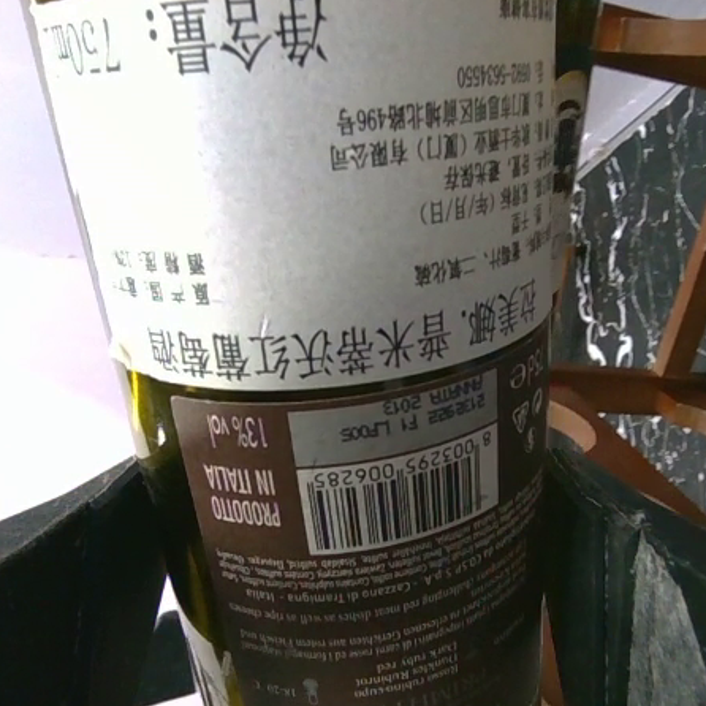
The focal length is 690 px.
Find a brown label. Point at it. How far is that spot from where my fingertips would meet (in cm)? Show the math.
Where the fingertips would meet: at (362, 460), depth ≈ 14.9 cm
Brown label: at (366, 494), depth ≈ 9.0 cm
Ahead = object depth - fingertip depth = 9.0 - 14.9 = -5.9 cm
Right of the fingertips ≈ 0.4 cm
Down from the fingertips ≈ -0.2 cm
Total distance = sqrt(ahead^2 + right^2 + down^2) = sqrt((-5.9)^2 + 0.4^2 + (-0.2)^2) = 5.9 cm
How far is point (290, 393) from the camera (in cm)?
8.3
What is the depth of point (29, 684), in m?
0.080
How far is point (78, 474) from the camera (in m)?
0.866
